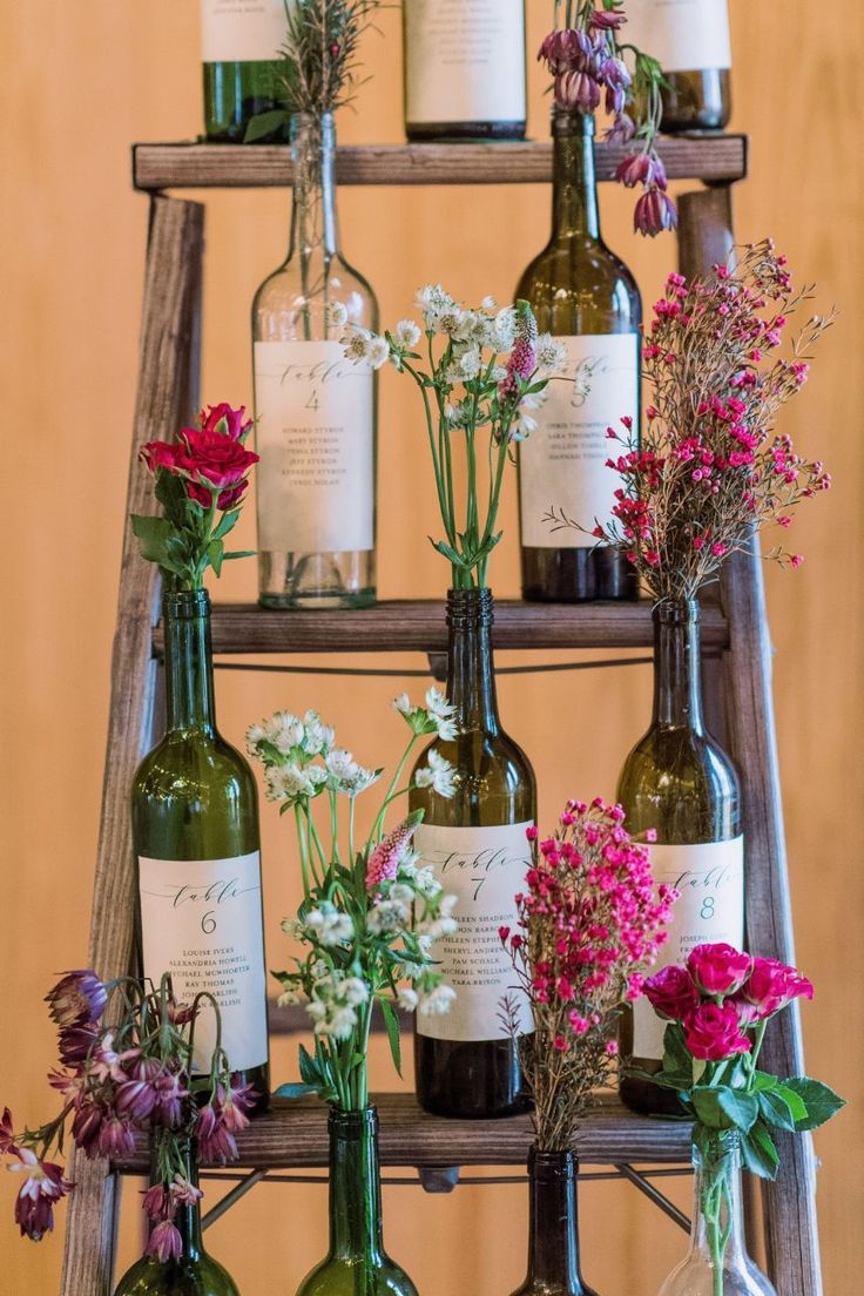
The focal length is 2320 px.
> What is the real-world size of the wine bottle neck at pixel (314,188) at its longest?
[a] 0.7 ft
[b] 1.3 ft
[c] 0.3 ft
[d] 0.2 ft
c
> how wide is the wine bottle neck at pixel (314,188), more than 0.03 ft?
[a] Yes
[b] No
a
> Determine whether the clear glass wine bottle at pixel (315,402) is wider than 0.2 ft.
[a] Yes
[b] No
a
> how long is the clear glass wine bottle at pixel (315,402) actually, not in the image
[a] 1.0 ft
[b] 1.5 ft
a
